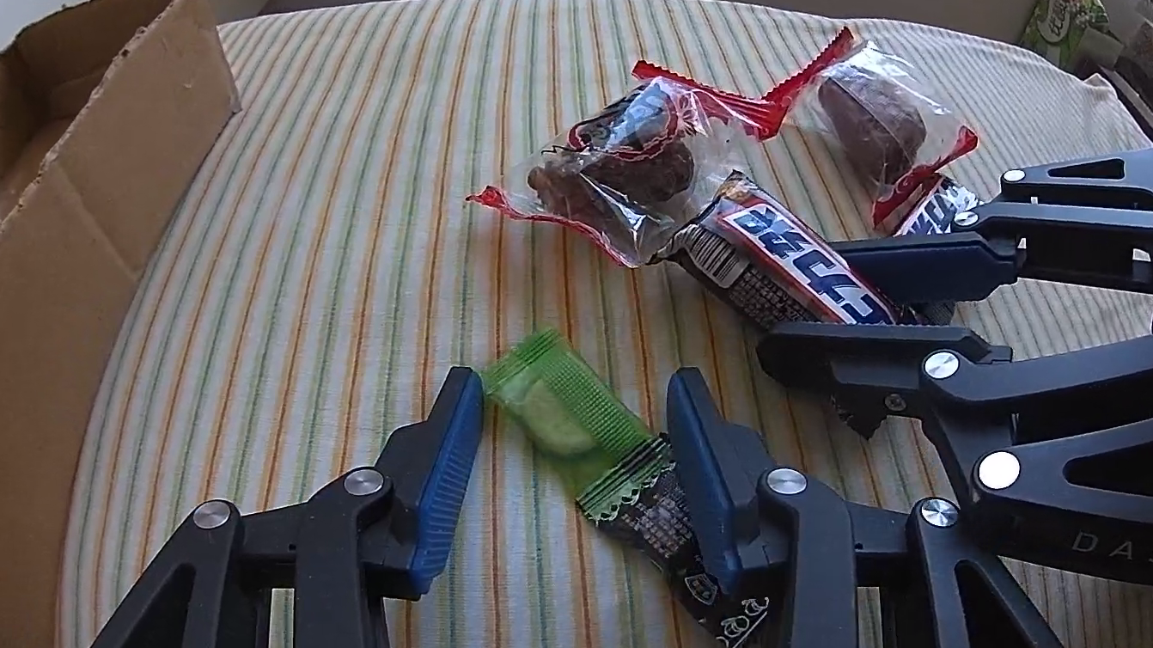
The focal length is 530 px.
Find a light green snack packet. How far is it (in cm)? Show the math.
Location: (545, 387)
Edge pixels: (529, 437), (598, 378)
Apparent size = √((598 - 529)² + (437 - 378)²) = 91 px
Real size ≈ 2.1 cm
Depth = focal length · real size / apparent size = 530 · 2.1 / 91 = 12.2 cm
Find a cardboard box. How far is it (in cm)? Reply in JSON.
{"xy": [125, 142], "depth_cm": 11.6}
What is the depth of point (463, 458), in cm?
9.9
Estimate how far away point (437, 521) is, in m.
0.079
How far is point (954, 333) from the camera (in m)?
0.086
